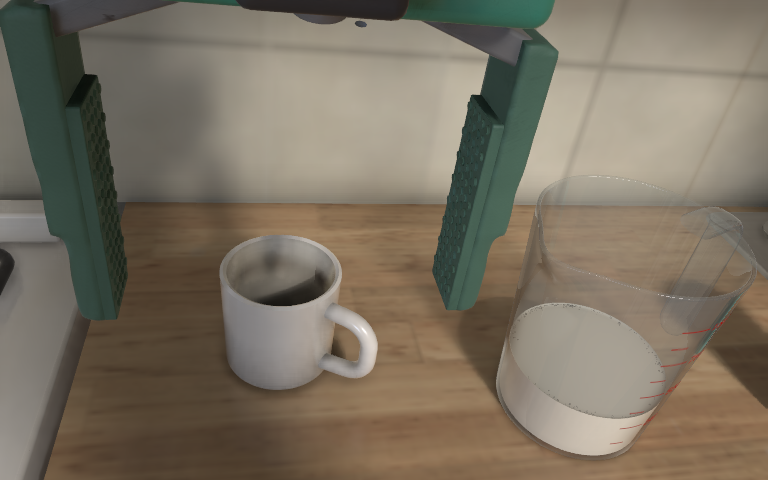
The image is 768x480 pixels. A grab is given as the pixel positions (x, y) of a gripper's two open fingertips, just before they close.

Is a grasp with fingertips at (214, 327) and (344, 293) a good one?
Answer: Yes

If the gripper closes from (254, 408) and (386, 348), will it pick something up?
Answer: No

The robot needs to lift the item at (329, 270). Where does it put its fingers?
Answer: [[219, 338], [350, 300]]

